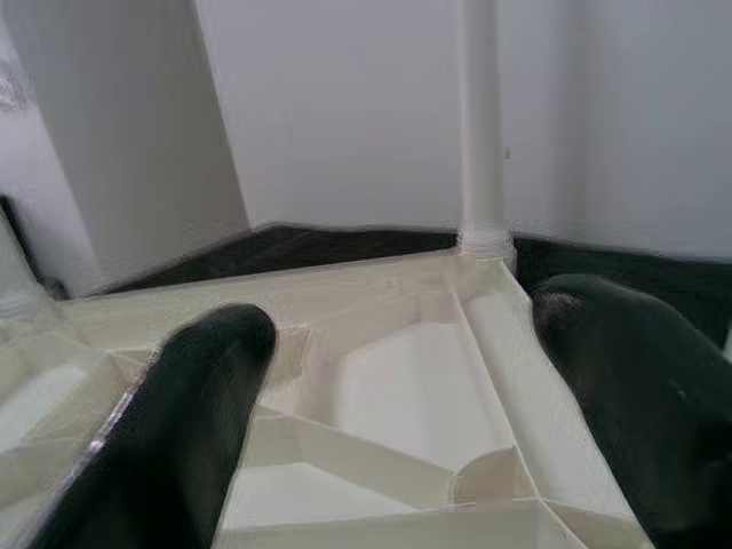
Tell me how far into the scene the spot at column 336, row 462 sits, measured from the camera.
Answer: approximately 24.0 centimeters
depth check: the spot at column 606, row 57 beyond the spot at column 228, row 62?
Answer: no
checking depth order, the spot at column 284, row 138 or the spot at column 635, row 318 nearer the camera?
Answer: the spot at column 635, row 318
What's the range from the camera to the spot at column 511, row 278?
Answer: approximately 39.9 centimeters
